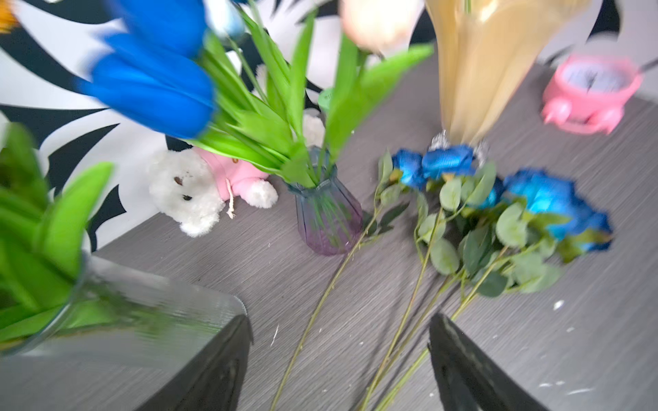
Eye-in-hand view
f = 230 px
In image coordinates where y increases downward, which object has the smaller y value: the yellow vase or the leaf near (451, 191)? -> The yellow vase.
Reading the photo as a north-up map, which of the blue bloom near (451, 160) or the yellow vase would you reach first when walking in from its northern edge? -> The yellow vase.
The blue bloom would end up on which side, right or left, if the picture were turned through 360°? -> Right.
